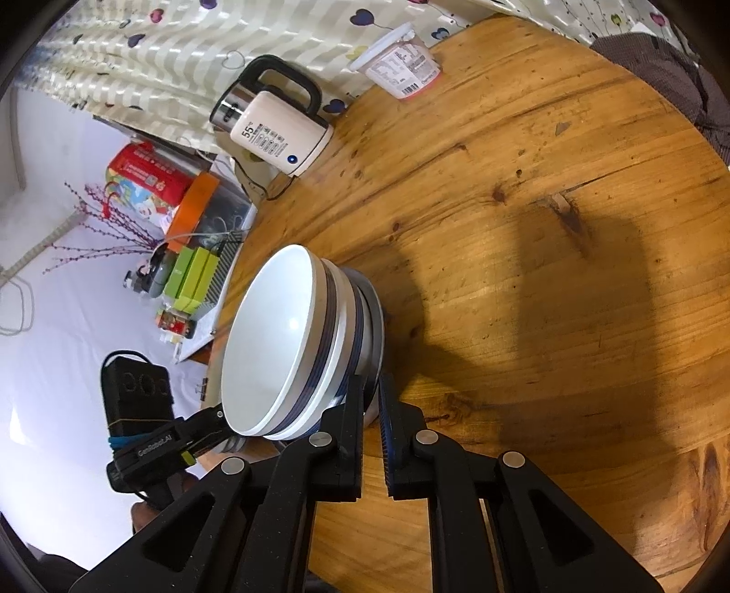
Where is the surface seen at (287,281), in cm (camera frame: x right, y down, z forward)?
(-5.0, -1.8, 17.6)

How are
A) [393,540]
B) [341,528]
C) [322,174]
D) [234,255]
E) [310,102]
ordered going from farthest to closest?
1. [234,255]
2. [310,102]
3. [322,174]
4. [341,528]
5. [393,540]

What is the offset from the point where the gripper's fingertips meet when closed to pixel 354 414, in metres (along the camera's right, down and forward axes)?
(-0.004, 0.000, -0.038)

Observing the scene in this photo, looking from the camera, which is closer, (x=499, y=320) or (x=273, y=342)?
(x=499, y=320)

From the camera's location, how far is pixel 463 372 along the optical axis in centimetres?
13.7

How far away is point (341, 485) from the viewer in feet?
0.207

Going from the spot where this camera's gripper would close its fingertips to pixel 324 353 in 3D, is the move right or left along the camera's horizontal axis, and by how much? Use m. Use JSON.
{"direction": "left", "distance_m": 0.018}

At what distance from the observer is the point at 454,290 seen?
0.527ft

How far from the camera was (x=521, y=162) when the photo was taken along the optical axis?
0.490 ft

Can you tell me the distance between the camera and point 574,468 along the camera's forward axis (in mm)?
78

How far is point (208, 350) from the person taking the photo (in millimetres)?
1173

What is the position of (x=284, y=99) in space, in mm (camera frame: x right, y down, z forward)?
(-156, -408, 416)

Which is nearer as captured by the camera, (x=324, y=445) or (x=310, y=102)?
(x=324, y=445)

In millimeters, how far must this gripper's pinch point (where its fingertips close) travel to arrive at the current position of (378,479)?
69

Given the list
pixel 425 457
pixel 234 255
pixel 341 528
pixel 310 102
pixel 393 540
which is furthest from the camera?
pixel 234 255

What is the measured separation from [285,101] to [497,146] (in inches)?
17.89

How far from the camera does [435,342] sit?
6.20 inches

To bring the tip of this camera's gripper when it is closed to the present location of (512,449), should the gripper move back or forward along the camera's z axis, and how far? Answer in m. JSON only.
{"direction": "back", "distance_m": 0.026}

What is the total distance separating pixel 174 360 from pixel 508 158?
1354mm

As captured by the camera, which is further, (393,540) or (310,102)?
(310,102)

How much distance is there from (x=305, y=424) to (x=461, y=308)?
0.341 feet

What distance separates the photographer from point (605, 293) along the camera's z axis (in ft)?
0.305

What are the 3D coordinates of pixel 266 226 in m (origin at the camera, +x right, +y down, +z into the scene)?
(-0.206, -0.174, 0.543)

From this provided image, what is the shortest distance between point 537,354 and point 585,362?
24 millimetres

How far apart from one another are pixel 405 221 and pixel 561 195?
125 millimetres

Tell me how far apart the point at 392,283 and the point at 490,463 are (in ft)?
0.494

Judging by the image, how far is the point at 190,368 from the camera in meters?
1.146
